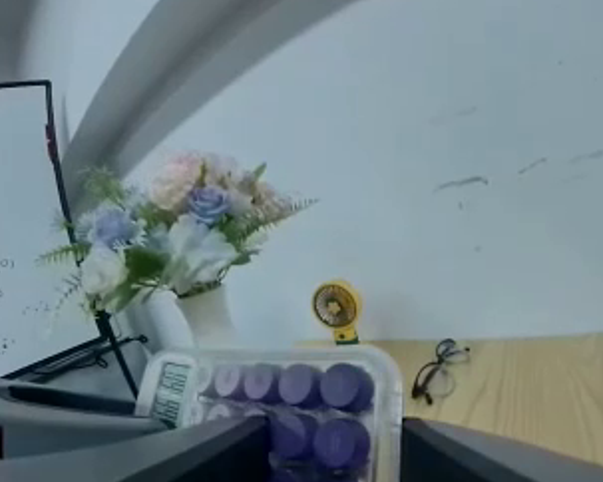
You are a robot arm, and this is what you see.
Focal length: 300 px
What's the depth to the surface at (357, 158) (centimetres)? About 47.9 cm.
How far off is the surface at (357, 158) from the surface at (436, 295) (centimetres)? roughly 25.7 cm
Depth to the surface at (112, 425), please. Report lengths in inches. 4.3 in or so.
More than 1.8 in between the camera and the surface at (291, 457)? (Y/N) Y
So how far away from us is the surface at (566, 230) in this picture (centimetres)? It's roughly 31.4 cm from the lens.
